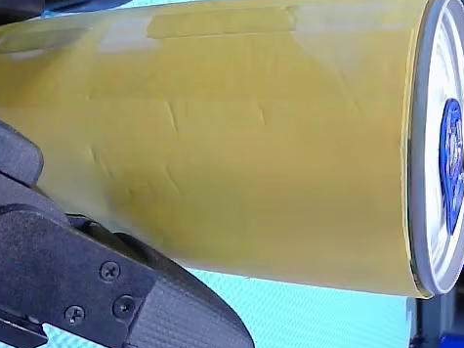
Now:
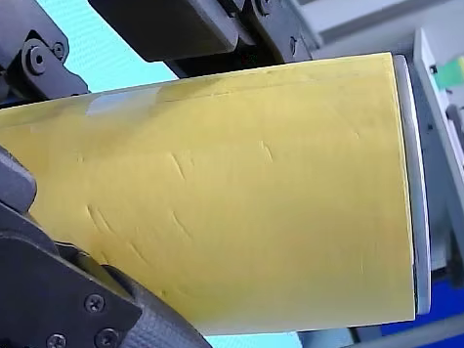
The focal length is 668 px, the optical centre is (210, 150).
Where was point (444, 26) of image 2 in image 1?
out of view
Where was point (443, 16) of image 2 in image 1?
out of view
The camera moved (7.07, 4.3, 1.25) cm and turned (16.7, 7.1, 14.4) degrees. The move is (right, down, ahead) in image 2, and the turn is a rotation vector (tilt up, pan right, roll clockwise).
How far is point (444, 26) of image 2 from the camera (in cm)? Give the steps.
Same point in image 1: out of view, so can't triangulate
Depth by eye ≈ 216.5 cm
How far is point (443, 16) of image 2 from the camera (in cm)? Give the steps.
Same point in image 1: out of view, so can't triangulate
Depth by eye ≈ 215.8 cm
